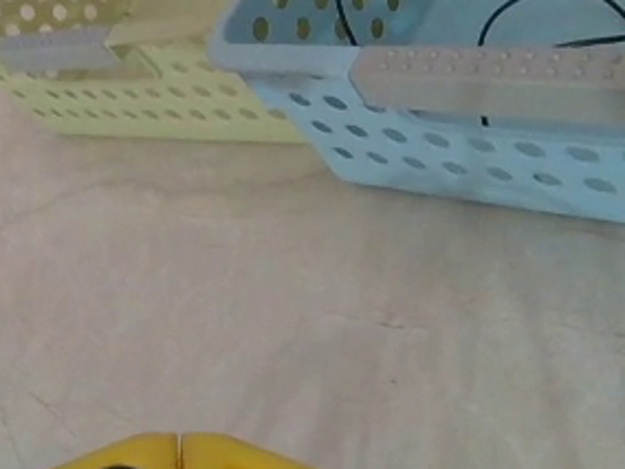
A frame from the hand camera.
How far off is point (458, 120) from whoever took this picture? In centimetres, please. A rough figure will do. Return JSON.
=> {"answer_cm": 25}
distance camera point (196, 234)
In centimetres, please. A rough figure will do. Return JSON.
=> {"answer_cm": 36}
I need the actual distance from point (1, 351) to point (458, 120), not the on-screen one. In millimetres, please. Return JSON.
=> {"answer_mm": 234}
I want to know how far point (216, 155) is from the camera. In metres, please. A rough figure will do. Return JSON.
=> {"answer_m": 0.38}
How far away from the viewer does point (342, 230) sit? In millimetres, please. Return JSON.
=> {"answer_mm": 324}
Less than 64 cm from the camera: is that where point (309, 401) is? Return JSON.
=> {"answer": true}
